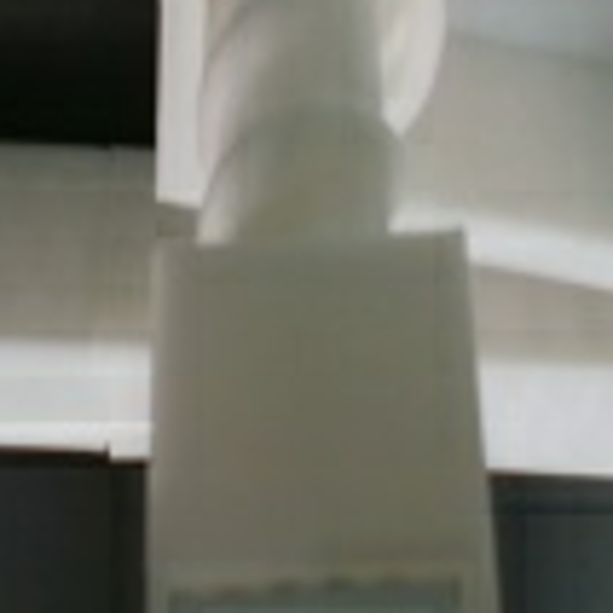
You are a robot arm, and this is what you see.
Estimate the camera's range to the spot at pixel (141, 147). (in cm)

19 centimetres.

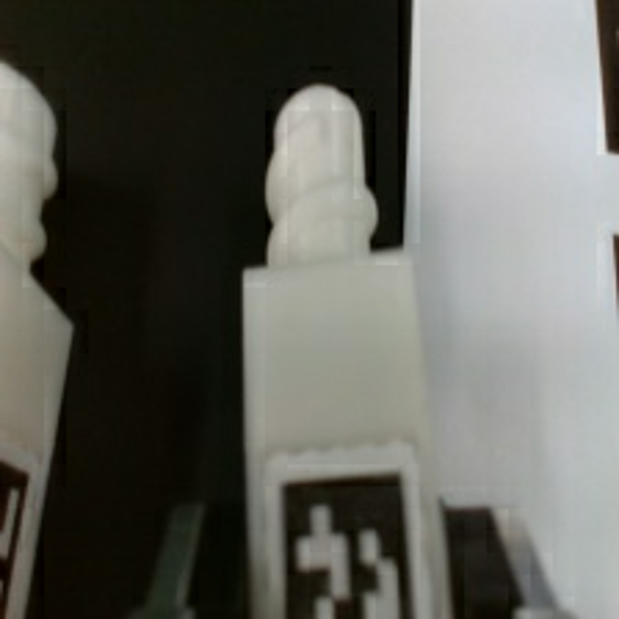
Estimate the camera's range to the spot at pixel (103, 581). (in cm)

10 centimetres.

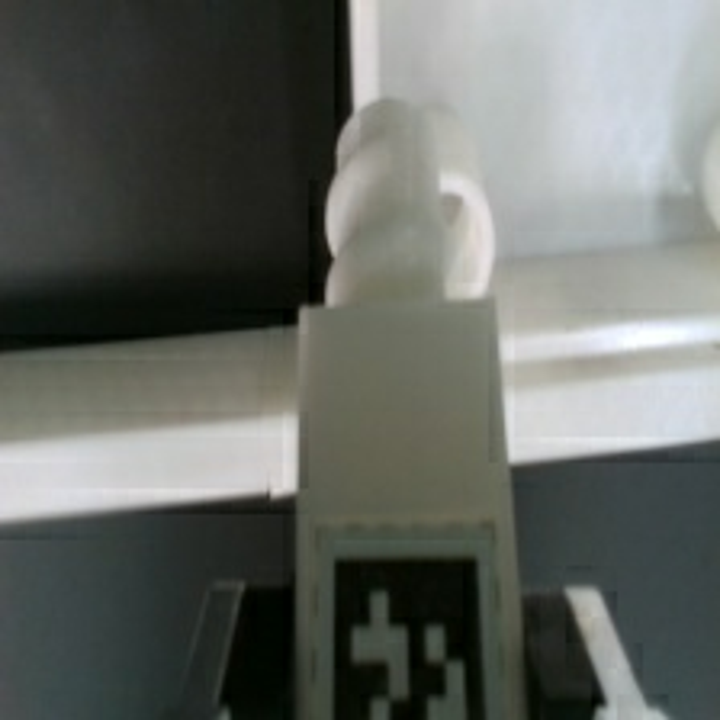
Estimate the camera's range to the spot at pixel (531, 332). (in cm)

17 centimetres.

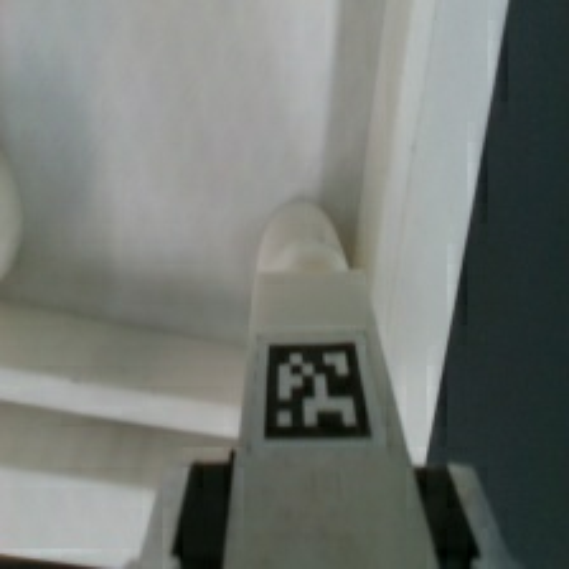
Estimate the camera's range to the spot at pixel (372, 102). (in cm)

14 centimetres.

